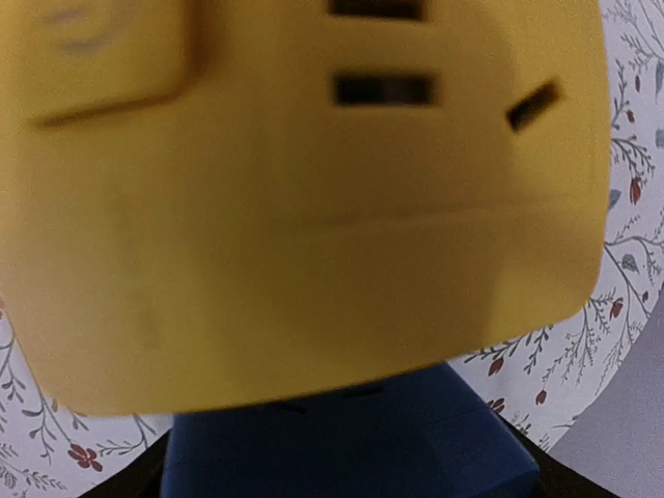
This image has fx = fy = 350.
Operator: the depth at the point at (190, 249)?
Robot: 0.026m
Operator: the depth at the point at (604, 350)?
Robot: 0.180m
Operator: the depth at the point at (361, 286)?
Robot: 0.030m
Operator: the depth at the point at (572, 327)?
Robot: 0.163m
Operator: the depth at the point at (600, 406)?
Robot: 0.235m
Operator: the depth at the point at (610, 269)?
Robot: 0.162m
